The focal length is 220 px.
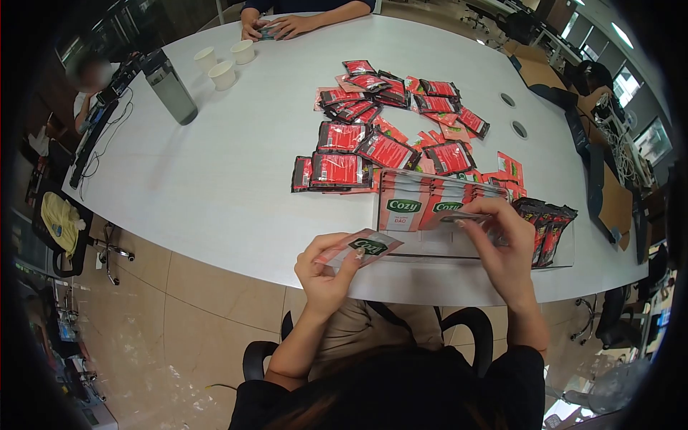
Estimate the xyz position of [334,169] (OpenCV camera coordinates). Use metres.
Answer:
(-0.021, -0.068, 0.334)

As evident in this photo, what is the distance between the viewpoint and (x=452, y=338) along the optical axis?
2.985 feet

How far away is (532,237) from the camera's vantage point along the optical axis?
0.154 m

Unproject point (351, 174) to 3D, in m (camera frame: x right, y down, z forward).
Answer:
(0.005, -0.060, 0.335)

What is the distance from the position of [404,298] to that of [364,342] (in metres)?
0.203

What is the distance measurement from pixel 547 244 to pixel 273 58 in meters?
0.811

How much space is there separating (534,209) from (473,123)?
242 millimetres

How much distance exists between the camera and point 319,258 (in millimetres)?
217

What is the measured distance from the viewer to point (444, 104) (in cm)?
40.3

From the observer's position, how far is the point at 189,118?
38.5 centimetres

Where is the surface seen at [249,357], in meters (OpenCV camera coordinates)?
(-0.219, 0.319, 0.372)

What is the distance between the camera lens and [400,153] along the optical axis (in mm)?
343

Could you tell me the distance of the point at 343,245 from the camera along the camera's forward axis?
0.204m

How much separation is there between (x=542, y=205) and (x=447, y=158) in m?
0.192

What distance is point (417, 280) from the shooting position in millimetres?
298

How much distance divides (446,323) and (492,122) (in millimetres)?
747

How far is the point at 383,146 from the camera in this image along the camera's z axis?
34.7 cm

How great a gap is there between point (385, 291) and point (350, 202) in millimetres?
140
